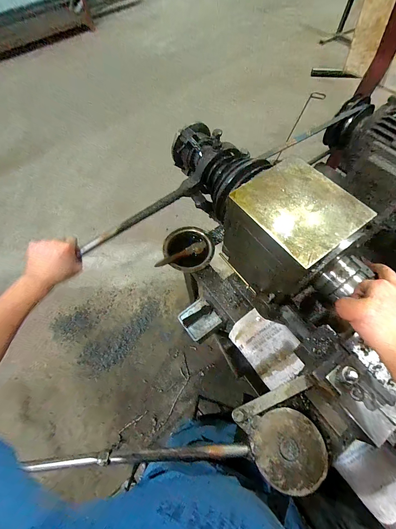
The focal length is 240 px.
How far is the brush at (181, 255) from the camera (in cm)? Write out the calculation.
Edges: (154, 267), (206, 244)
Physical size parallel to the image plane ~ 14.7 cm
Apparent size = sqrt((206 - 154)**2 + (267 - 244)**2) = 57 px
Distance from the camera = focal length * physical size / apparent size = 240 * 14.7 / 57 = 61.9 cm
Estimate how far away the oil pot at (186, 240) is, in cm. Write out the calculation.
Edges: (162, 249), (215, 249)
Physical size parallel to the image plane ~ 14.3 cm
Apparent size = 215 - 162 = 53 px
Distance from the camera = focal length * physical size / apparent size = 240 * 14.3 / 53 = 64.8 cm
